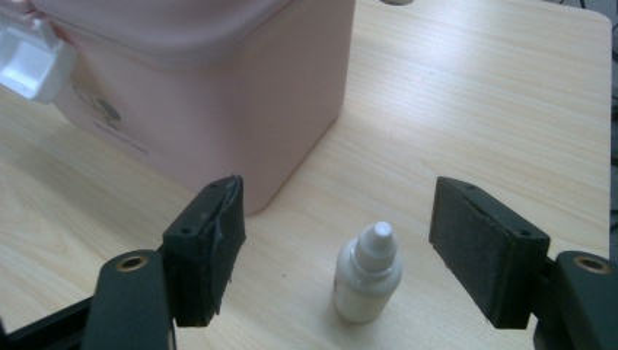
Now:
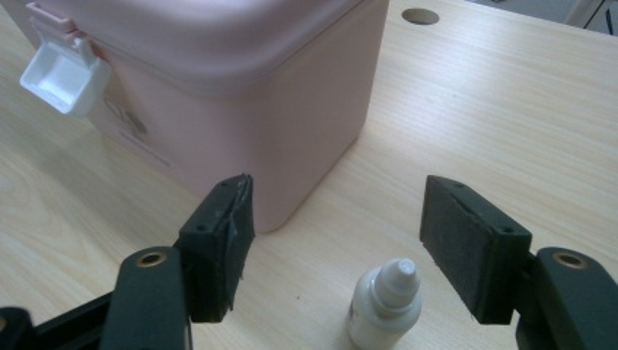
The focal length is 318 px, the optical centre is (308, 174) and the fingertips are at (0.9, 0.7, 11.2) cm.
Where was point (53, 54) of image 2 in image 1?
[14, 40]
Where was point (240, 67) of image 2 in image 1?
[206, 38]
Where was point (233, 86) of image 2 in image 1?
[202, 58]
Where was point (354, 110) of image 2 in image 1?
[331, 89]
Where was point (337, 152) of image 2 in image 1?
[317, 133]
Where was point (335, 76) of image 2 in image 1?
[309, 52]
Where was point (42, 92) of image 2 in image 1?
[5, 79]
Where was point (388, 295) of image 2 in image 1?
[367, 259]
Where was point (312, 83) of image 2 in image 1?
[285, 59]
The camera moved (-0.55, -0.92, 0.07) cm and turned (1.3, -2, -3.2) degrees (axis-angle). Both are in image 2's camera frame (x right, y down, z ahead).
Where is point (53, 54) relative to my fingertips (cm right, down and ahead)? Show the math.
Match in image 1: (14, 40)
Lens distortion: small
With the camera's turn undone = (14, 40) rotated by (-1.3, 2, 3.2) degrees = (44, 37)
Disparity in y = 37 - 54 = -17 px
Pixels from centre = 37 - 174 = -137 px
Depth = (focal length × move down - pixels from centre × move ahead) / disparity = (318 × (-0.92) - (-137) × 0.07) / (-17) = (-292.56 - (-9.59)) / (-17) = -282.97 / (-17) = 16.6 cm
Right of the camera ≈ -13.5 cm
Down from the camera ≈ -6.3 cm
From the fingertips = (right, down, depth) - fingertips = (-13.5, -6.3, 16.6) - (0.9, 0.7, 11.2) = (-14.4, -7.0, 5.4) cm
Between the fingers? no
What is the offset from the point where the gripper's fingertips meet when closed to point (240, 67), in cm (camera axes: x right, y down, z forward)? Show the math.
Match in image 1: (206, 38)
Lens distortion: small
With the camera's turn undone = (206, 38) rotated by (-1.3, 2, 3.2) degrees = (226, 43)
Disparity in y = 43 - 67 = -24 px
Pixels from centre = 43 - 174 = -131 px
Depth = (focal length × move down - pixels from centre × move ahead) / disparity = (318 × (-0.92) - (-131) × 0.07) / (-24) = (-292.56 - (-9.17)) / (-24) = -283.39 / (-24) = 11.8 cm
Right of the camera = (x - centre x) × depth / focal length = (240 - 308) × 11.8 / 318 = -2.5 cm
Down from the camera = (y - centre y) × depth / focal length = (67 - 174) × 11.8 / 318 = -4.0 cm
From the fingertips = (right, down, depth) - fingertips = (-2.5, -4.0, 11.8) - (0.9, 0.7, 11.2) = (-3.4, -4.7, 0.6) cm
Between the fingers? no
